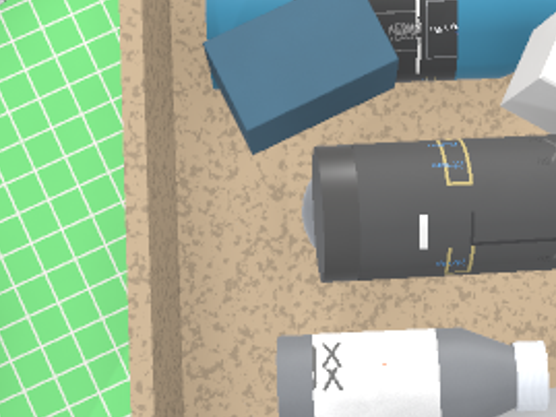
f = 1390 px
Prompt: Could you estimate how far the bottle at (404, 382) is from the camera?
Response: 572 mm

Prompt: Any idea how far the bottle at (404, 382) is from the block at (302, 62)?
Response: 141 mm

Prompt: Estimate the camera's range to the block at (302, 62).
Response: 589 mm

